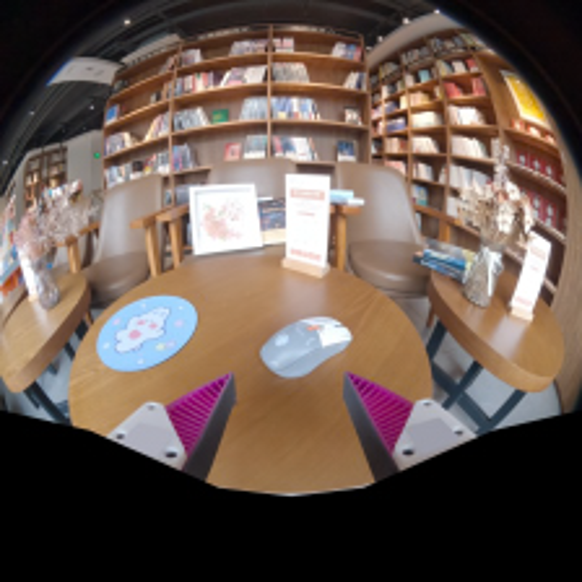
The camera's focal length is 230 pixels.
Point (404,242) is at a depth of 1.06 m.
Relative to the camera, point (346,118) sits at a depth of 1.54 m.
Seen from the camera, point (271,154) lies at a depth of 1.65 m.
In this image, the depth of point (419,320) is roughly 1.23 m.
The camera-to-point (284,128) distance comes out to 1.69 m.
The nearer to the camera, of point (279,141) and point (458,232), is point (279,141).
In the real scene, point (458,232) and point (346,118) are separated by 1.67 m, point to point.
